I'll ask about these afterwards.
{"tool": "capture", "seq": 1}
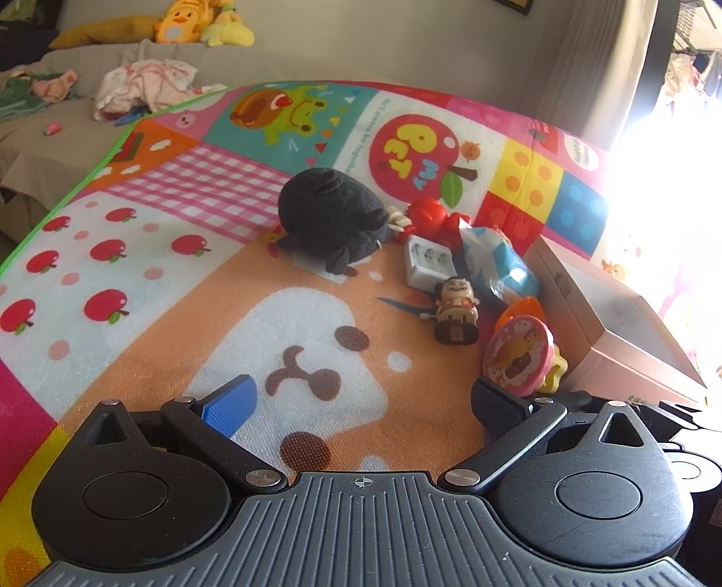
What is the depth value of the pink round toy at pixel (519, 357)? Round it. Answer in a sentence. From the viewpoint of this photo, the pink round toy at pixel (519, 357) is 20 centimeters away.
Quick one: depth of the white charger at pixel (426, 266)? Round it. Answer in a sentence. The depth of the white charger at pixel (426, 266) is 30 centimeters.
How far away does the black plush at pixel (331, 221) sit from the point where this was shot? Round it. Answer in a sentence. Relative to the camera, the black plush at pixel (331, 221) sits at a depth of 24 centimeters.
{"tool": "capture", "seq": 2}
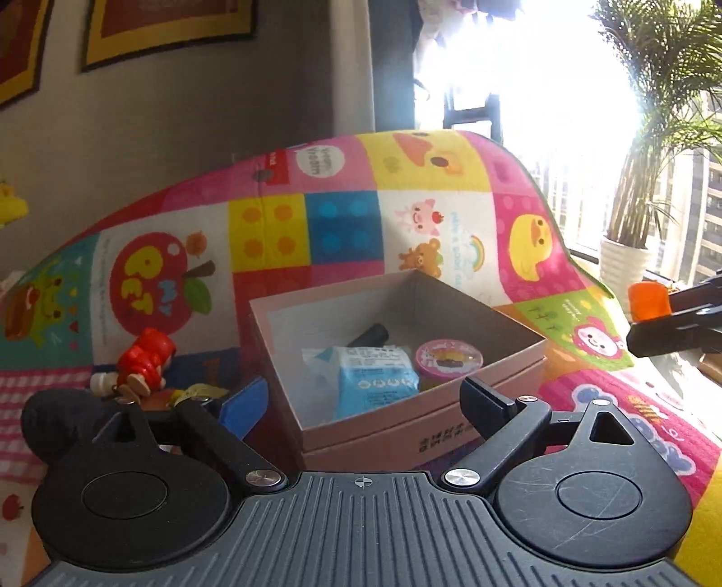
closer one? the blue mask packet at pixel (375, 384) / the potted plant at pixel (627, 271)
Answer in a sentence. Comparing the blue mask packet at pixel (375, 384) with the potted plant at pixel (627, 271), the nearer to the camera is the blue mask packet.
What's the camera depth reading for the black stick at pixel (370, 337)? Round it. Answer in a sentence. The black stick at pixel (370, 337) lies at roughly 34 centimeters from the camera.
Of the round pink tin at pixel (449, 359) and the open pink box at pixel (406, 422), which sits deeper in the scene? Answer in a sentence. Ranking the round pink tin at pixel (449, 359) and the open pink box at pixel (406, 422) by depth, the farther comes out as the round pink tin.
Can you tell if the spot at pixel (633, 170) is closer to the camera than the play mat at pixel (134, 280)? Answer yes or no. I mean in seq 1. no
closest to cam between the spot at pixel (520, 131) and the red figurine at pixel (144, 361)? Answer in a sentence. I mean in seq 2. Out of the spot at pixel (520, 131) and the red figurine at pixel (144, 361), closest to the camera is the red figurine at pixel (144, 361).
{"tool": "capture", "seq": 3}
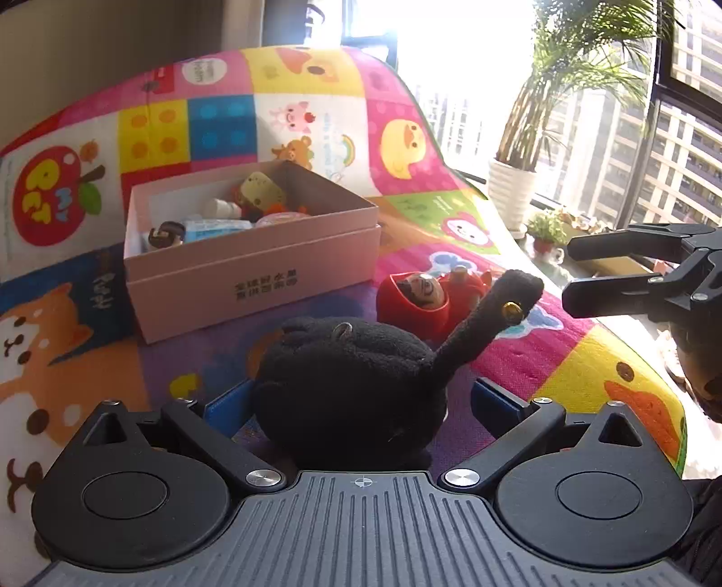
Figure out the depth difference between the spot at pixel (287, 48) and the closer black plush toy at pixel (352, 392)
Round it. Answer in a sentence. From the viewpoint, the spot at pixel (287, 48) is farther than the black plush toy at pixel (352, 392) by approximately 35 centimeters.
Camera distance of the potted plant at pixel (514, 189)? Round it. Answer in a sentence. Judging by eye, the potted plant at pixel (514, 189) is 155 centimeters from the camera.
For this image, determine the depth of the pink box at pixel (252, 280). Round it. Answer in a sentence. The picture puts the pink box at pixel (252, 280) at a depth of 23 centimeters.
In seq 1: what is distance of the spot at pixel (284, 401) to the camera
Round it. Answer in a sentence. The estimated depth of the spot at pixel (284, 401) from the camera is 16 centimeters.
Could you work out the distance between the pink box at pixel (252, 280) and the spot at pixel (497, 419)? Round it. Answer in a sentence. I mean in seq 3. The vector from the pink box at pixel (252, 280) to the spot at pixel (497, 419) has a length of 18 centimeters.
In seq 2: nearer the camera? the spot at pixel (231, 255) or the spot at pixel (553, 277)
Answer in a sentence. Comparing the spot at pixel (231, 255) and the spot at pixel (553, 277), the smaller distance from the camera belongs to the spot at pixel (231, 255).
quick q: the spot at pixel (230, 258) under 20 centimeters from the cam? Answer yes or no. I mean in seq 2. no
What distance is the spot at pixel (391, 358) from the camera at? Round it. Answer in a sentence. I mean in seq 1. The z-distance from the camera to the spot at pixel (391, 358) is 21 centimeters.
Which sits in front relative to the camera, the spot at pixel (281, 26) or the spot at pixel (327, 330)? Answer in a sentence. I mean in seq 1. The spot at pixel (281, 26) and the spot at pixel (327, 330) differ in depth, and the closer of them is the spot at pixel (327, 330).
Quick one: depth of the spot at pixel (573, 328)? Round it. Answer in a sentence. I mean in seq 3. Along the camera's viewing axis, the spot at pixel (573, 328) is 26 centimeters out.
